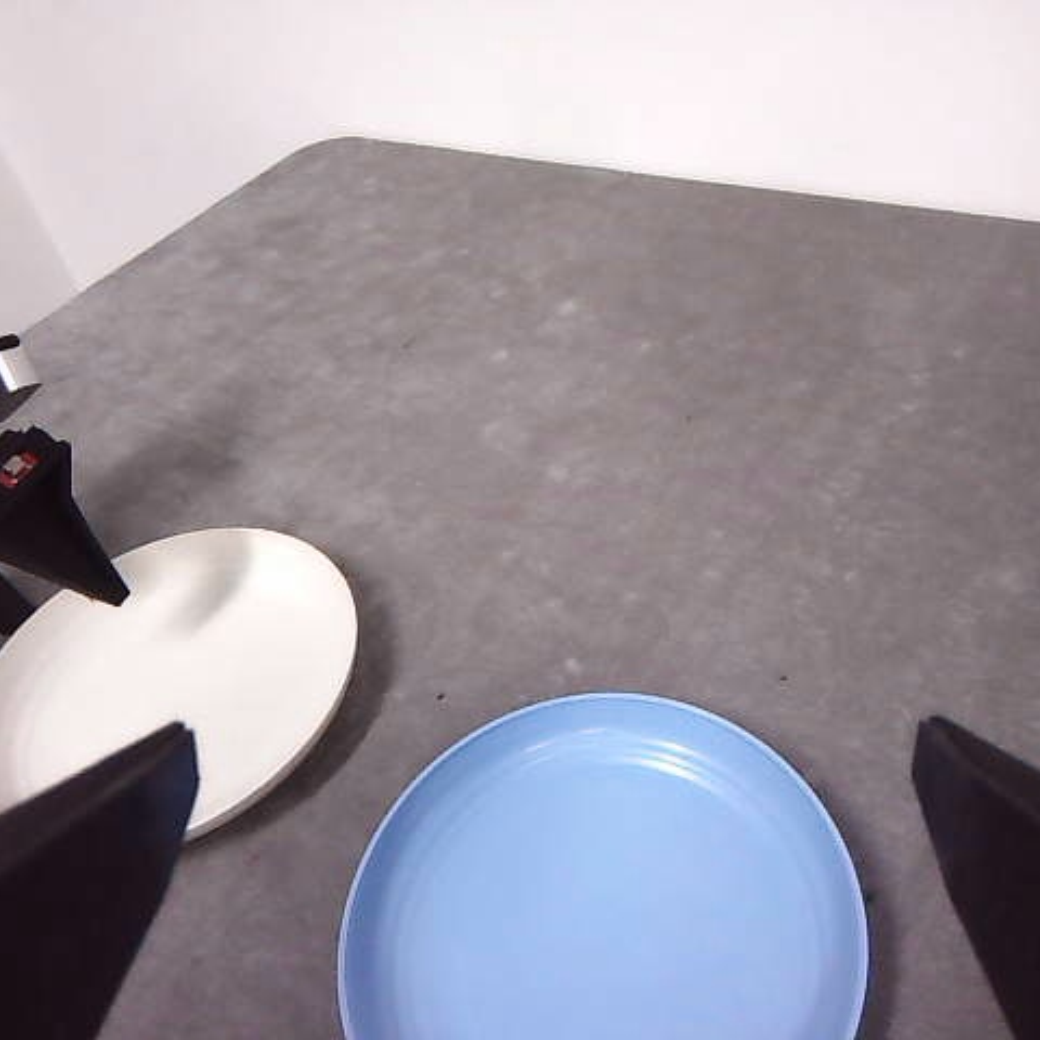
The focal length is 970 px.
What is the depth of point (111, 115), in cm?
117.1
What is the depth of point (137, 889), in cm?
10.8
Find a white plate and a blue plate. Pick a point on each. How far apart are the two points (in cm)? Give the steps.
White plate: pixel (230, 638), depth ≈ 52.2 cm
Blue plate: pixel (607, 867), depth ≈ 40.3 cm
Gap in the image plane ≈ 21.0 cm
Depth gap = 52.2 - 40.3 = 11.9 cm
Straight-line distance = √(gap in the image plane² + depth gap²) = √(21.0² + 11.9²) = 24.1 cm
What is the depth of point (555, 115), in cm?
86.5
